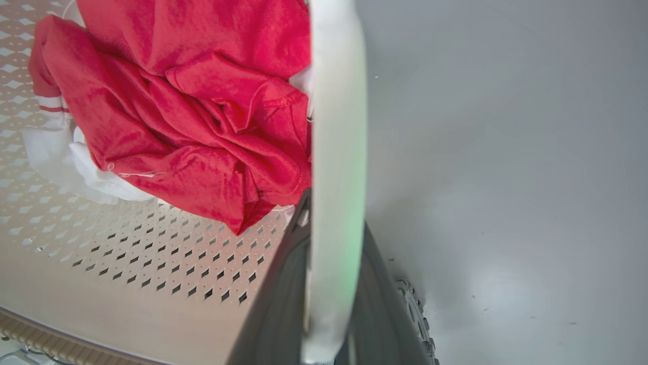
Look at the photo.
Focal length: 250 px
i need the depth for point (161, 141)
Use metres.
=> About 0.188 metres
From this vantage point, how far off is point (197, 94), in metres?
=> About 0.174 metres
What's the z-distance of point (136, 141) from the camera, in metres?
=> About 0.182 metres
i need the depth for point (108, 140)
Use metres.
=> About 0.179 metres
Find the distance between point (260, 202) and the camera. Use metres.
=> About 0.218 metres
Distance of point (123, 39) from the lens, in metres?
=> About 0.169 metres
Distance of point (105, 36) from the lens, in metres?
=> About 0.170 metres
